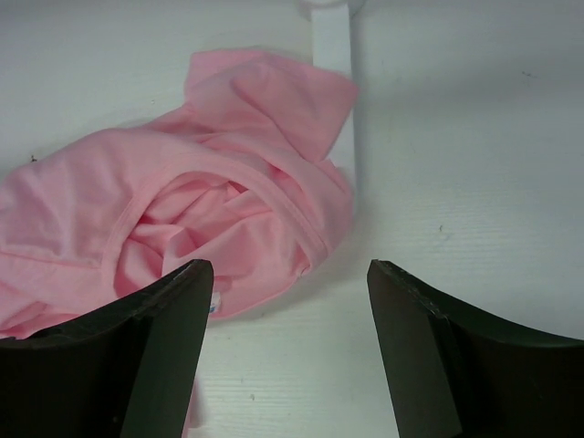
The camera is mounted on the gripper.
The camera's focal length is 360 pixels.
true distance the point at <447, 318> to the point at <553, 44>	27.0 cm
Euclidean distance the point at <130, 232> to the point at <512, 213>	29.5 cm
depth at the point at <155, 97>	32.6 cm
